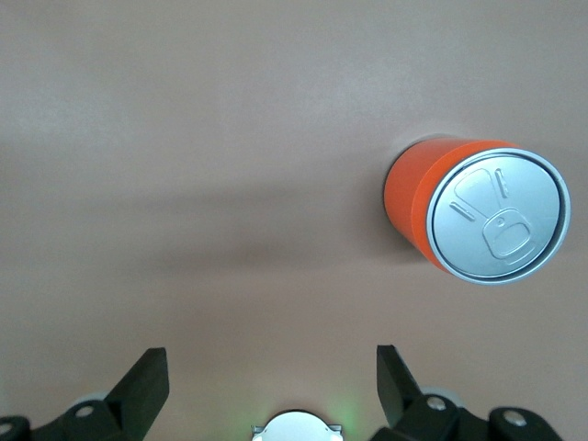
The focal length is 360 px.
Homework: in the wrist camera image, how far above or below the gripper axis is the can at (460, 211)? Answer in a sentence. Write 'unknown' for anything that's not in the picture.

The TCP, moving up or down in the tool frame to center on the can at (460, 211), needs to go 43 millimeters up.

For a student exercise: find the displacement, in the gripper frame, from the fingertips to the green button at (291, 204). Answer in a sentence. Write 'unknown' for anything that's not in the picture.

unknown

